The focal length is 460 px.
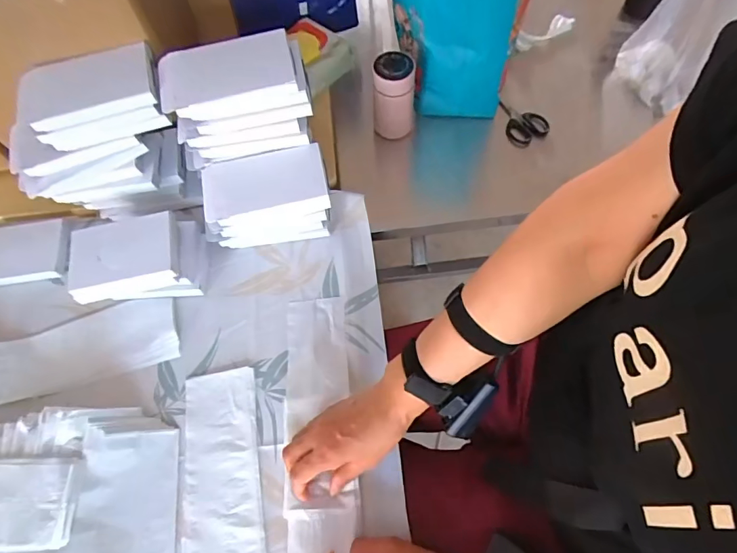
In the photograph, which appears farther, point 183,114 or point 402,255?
point 402,255

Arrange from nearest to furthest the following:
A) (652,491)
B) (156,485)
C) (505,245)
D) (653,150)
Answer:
(652,491) → (653,150) → (505,245) → (156,485)

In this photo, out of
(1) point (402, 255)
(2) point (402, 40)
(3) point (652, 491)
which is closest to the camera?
(3) point (652, 491)

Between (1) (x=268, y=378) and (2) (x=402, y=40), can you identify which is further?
(2) (x=402, y=40)

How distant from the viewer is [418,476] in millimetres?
515

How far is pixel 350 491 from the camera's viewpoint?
0.505m

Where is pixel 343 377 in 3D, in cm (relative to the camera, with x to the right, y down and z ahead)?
(-3.0, 12.2, 55.8)

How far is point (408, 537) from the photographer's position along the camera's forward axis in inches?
18.56

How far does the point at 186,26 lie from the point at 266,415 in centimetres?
70.8

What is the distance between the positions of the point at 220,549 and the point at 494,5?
0.736 meters

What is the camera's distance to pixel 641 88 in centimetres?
79.0

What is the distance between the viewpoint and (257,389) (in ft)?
1.841

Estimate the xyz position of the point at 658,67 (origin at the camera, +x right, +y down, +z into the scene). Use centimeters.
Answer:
(48.2, -34.7, 76.3)

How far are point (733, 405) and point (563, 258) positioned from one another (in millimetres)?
159

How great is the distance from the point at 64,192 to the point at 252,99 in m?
0.294

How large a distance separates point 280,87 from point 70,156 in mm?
287

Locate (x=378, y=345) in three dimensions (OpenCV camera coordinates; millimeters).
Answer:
(12, 88, 580)

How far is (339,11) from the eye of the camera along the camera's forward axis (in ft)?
2.575

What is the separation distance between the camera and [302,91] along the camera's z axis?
541 millimetres

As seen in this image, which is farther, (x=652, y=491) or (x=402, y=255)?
(x=402, y=255)

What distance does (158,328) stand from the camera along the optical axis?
586 millimetres

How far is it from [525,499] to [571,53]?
32.49 inches

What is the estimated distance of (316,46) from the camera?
743mm
